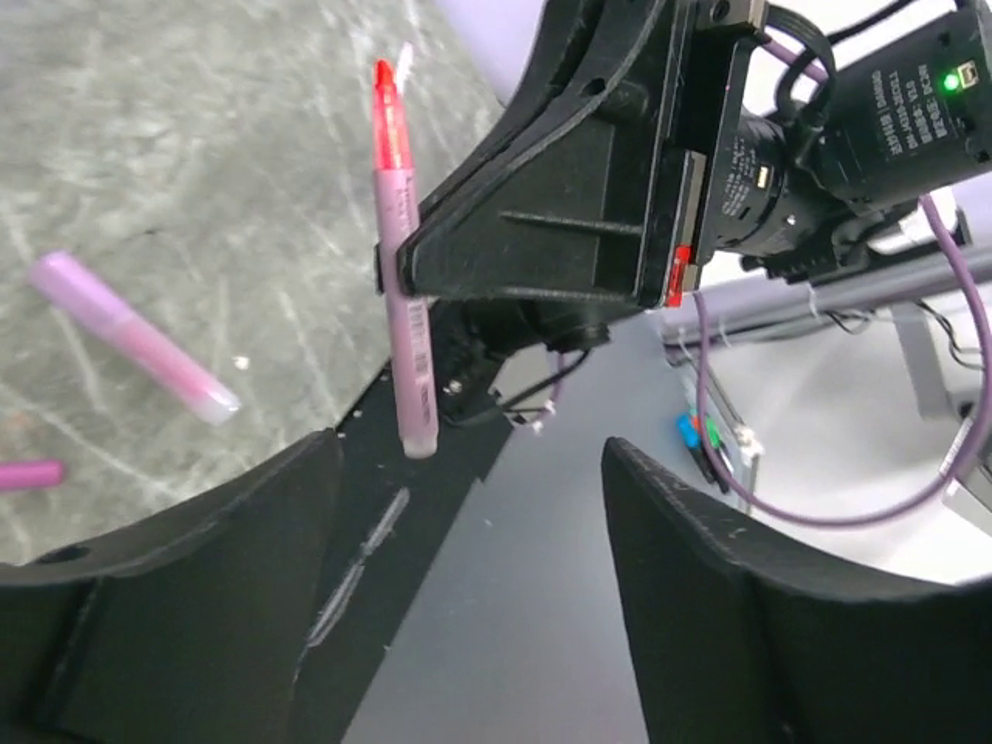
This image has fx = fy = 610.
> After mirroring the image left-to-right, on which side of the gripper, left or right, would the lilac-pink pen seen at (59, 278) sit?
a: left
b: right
b
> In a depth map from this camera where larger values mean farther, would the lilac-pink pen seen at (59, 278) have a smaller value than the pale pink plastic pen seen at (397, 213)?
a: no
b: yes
a
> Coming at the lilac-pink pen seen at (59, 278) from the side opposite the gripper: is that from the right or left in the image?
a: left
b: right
a
